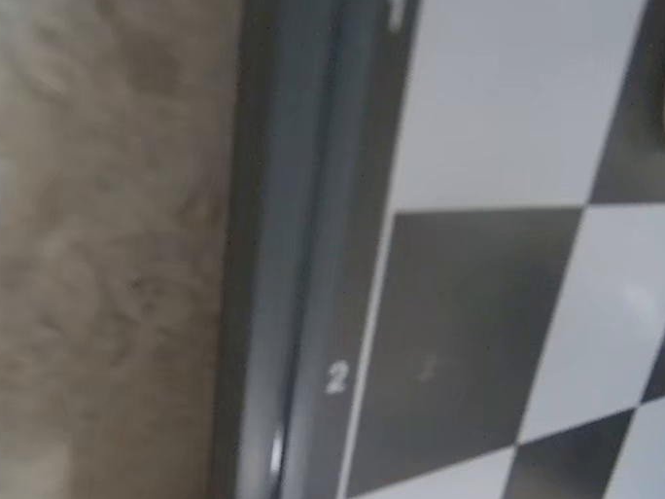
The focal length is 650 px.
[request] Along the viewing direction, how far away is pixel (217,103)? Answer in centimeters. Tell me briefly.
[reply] Roughly 6.3 cm.
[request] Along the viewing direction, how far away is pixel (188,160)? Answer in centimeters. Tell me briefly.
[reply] Roughly 6.3 cm.
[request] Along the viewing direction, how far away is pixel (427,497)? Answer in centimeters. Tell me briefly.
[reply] Roughly 7.8 cm.
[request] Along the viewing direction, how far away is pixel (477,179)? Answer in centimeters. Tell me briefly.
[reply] Roughly 6.7 cm.
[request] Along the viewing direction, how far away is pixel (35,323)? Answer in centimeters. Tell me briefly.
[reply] Roughly 5.8 cm.
